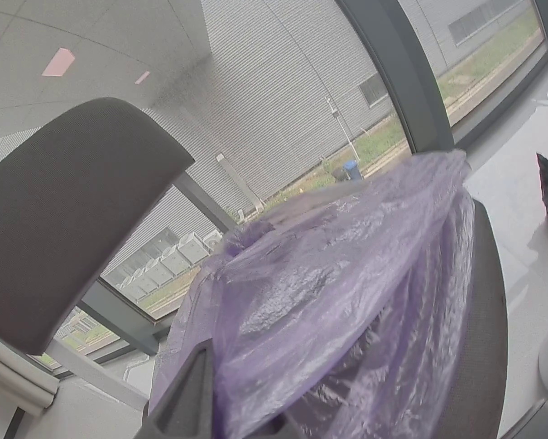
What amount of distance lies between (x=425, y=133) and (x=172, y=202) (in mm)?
916

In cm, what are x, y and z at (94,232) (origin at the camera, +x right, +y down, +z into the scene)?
(-23.0, 1.8, 24.6)

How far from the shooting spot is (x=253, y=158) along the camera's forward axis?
76.8cm

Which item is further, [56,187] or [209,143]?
[209,143]

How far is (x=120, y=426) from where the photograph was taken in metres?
0.701

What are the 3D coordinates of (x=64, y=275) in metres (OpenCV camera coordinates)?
(-0.249, 0.071, 0.207)

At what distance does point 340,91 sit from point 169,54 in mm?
553

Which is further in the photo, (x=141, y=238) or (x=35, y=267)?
(x=141, y=238)

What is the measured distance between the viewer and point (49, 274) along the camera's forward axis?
193 millimetres

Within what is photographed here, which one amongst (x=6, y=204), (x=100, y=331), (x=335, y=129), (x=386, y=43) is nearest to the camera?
(x=6, y=204)

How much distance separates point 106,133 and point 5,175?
0.160m

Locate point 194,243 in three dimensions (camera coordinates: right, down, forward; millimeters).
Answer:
(-306, 95, 882)

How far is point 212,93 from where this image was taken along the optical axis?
0.651m

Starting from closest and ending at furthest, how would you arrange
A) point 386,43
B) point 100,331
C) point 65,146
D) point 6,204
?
point 6,204
point 65,146
point 386,43
point 100,331

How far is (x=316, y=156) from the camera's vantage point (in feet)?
2.647

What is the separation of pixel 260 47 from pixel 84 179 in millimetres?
635

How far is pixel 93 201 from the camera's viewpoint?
0.251 meters

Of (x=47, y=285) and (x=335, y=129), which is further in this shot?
(x=335, y=129)

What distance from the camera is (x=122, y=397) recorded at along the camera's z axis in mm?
237

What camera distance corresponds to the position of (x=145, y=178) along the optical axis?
12.42 inches

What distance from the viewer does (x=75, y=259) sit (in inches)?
8.72

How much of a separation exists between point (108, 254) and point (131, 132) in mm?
196

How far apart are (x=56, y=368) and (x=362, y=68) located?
2.597 meters
